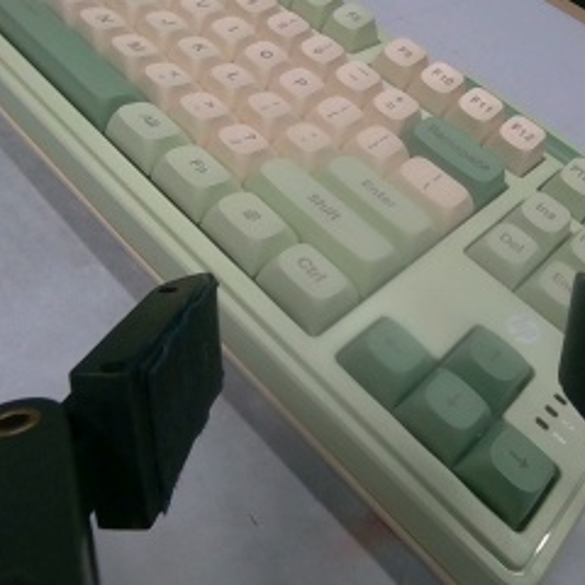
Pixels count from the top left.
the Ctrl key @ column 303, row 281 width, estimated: 22 mm
